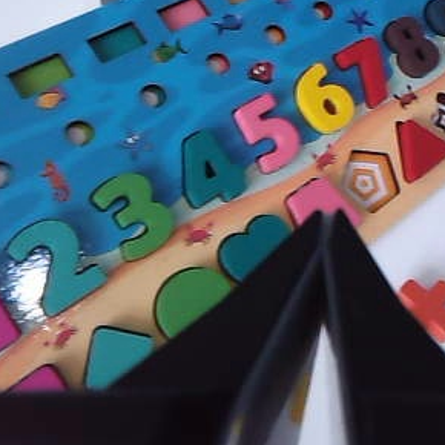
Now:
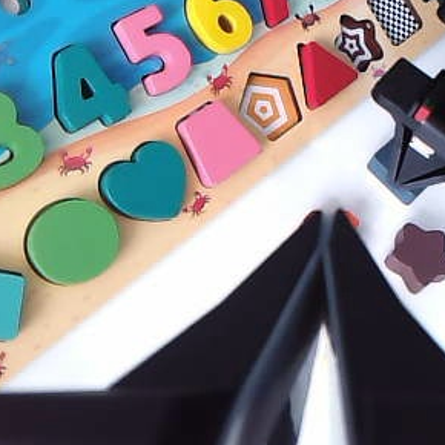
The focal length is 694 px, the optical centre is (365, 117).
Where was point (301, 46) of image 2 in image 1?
[399, 124]
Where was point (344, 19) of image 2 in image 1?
[440, 96]
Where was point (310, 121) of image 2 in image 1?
[408, 194]
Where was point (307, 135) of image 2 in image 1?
[405, 207]
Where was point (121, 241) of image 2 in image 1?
hidden
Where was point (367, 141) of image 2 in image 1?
out of view
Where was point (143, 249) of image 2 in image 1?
hidden
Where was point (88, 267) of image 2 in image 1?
hidden
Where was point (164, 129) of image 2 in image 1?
[275, 203]
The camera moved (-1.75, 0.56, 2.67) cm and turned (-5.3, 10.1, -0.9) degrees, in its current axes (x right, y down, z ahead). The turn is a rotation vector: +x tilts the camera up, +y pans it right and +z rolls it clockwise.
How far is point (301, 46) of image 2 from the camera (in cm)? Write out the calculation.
Same point in image 1: (399, 124)
Lens distortion: small
Corrected for the turn = (399, 124) rotated by (5.3, -10.1, 0.9) degrees = (276, 59)
Shift in x = 276 − 301 = -25 px
Pixels from centre = 276 − 365 = -89 px
Depth = (focal length × move right − pixels from centre × move ahead) / shift = (694 × (-1.75) − (-89) × 2.67) / (-25) = (-1214.5 − (-237.63)) / (-25) = -976.87 / (-25) = 39.1 cm
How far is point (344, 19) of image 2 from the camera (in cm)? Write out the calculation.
Same point in image 1: (440, 96)
Lens distortion: small
Corrected for the turn = (440, 96) rotated by (5.3, -10.1, 0.9) degrees = (318, 32)
Shift in x = 318 − 344 = -26 px
Pixels from centre = 318 − 365 = -47 px
Depth = (focal length × move right − pixels from centre × move ahead) / shift = (694 × (-1.75) − (-47) × 2.67) / (-26) = (-1214.5 − (-125.49)) / (-26) = -1089.01 / (-26) = 41.9 cm
